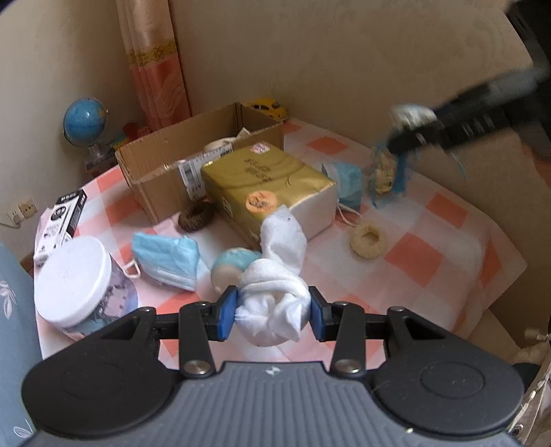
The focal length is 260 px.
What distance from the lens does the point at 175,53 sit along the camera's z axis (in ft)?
2.29

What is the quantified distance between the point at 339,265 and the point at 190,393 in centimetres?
22.1

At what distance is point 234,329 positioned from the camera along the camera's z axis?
21.3cm

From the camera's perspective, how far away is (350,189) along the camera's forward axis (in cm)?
29.3

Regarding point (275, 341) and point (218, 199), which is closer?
point (275, 341)

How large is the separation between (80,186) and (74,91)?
0.48 metres

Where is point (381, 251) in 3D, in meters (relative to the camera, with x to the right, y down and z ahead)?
(0.114, 0.021, 0.253)

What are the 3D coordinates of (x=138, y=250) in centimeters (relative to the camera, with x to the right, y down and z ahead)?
(-14.0, 2.0, 24.2)

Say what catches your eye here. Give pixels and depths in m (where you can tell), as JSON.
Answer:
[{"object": "gold tissue pack", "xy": [269, 186], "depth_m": 0.250}, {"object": "open cardboard box", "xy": [165, 165]}, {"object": "brown scrunchie", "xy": [195, 218], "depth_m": 0.294}, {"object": "checked tablecloth", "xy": [413, 248], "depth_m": 0.257}, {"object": "bundled white sock", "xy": [276, 292], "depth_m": 0.129}, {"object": "white-lidded jar", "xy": [72, 279], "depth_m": 0.178}]

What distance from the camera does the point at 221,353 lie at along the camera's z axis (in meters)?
0.20

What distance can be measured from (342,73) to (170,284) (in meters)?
0.42

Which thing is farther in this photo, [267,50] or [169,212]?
[267,50]

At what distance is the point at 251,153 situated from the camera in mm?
298

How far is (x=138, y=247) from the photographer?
0.796 feet

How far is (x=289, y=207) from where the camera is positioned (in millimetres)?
229

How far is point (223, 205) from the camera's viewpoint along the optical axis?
281mm

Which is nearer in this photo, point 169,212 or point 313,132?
point 169,212

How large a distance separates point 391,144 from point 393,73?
0.24 metres
